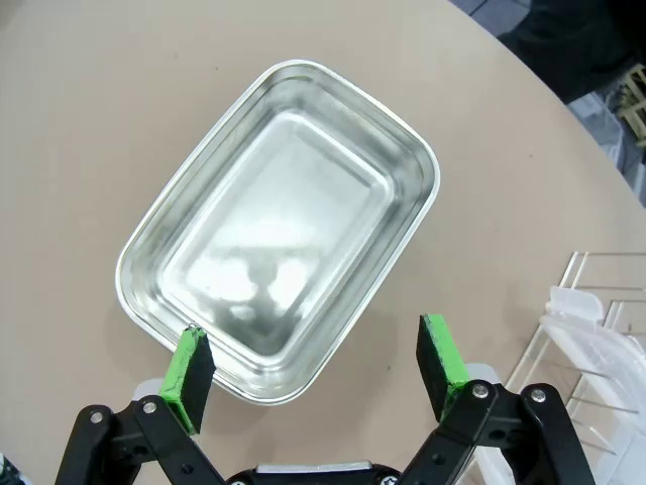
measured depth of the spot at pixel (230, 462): 0.231 m
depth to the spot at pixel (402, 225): 0.254 m
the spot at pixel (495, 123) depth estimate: 0.303 m
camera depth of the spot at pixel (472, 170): 0.293 m
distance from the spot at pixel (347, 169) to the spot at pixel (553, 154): 0.222 m
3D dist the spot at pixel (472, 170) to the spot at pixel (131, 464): 0.307 m
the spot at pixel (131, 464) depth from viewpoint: 0.083 m
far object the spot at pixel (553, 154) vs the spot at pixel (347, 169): the spot at pixel (553, 154)
